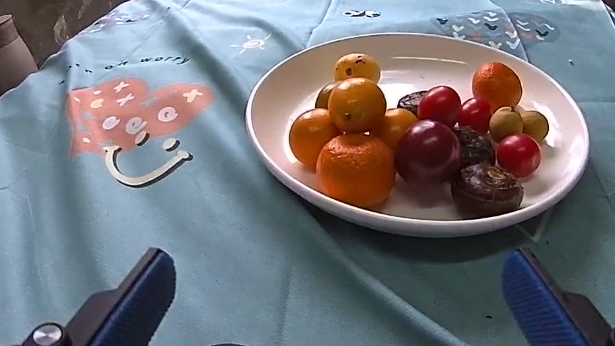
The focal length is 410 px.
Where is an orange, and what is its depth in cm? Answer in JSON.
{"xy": [357, 167], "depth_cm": 22.2}
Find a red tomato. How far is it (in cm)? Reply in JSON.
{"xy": [518, 155], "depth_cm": 24.7}
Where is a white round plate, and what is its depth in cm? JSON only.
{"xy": [415, 62], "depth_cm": 38.5}
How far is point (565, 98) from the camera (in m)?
0.294
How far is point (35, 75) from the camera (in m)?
0.401
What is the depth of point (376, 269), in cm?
21.1
